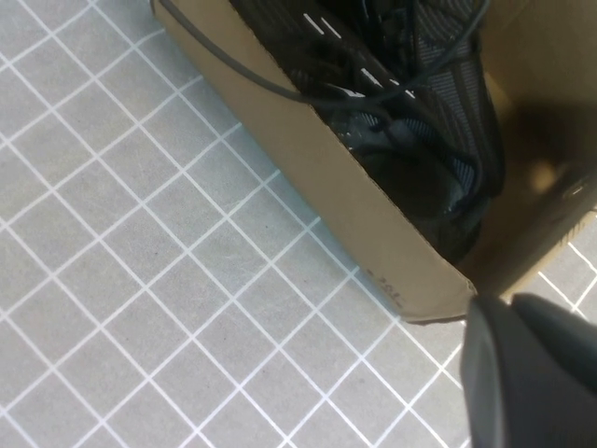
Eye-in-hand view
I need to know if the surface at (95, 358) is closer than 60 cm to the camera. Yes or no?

Yes.

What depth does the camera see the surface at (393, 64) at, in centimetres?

42 cm.

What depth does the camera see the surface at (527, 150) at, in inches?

19 in.

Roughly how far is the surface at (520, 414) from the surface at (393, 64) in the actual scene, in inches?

15 in.

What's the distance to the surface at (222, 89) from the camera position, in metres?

0.43 m.

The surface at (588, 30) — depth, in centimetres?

41 cm.

